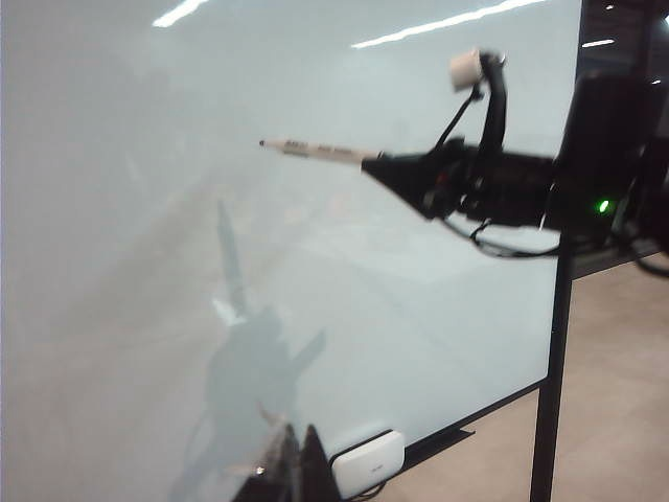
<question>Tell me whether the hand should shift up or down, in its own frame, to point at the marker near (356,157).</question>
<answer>Go down.</answer>
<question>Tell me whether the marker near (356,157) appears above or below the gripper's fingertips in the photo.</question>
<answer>The marker near (356,157) appears above the gripper's fingertips in the photo.</answer>
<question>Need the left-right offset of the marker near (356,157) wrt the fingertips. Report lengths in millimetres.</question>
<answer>18 millimetres right, approximately.</answer>
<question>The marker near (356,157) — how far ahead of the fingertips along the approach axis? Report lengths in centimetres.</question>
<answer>Roughly 35.6 centimetres.</answer>
